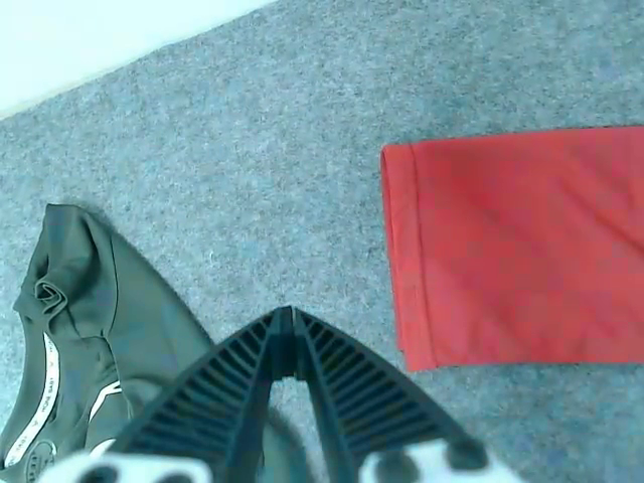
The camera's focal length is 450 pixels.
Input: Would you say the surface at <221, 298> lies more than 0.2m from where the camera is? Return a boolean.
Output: true
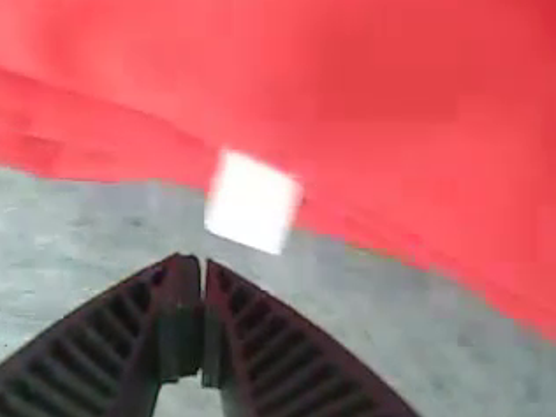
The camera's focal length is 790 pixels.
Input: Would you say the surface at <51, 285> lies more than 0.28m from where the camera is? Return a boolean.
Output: false
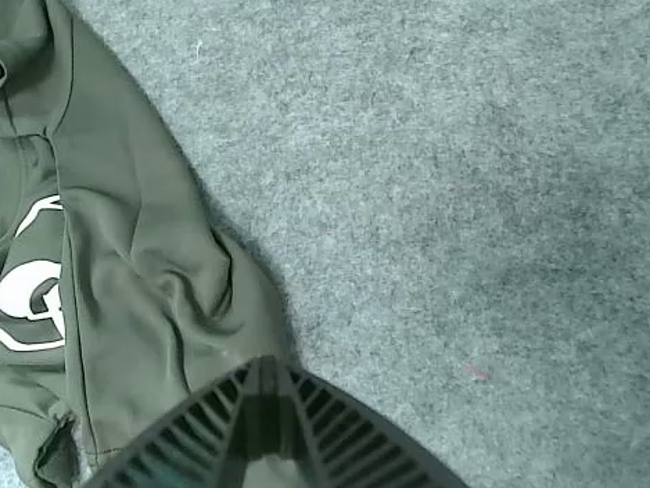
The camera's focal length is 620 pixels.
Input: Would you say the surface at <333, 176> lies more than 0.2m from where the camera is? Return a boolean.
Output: true
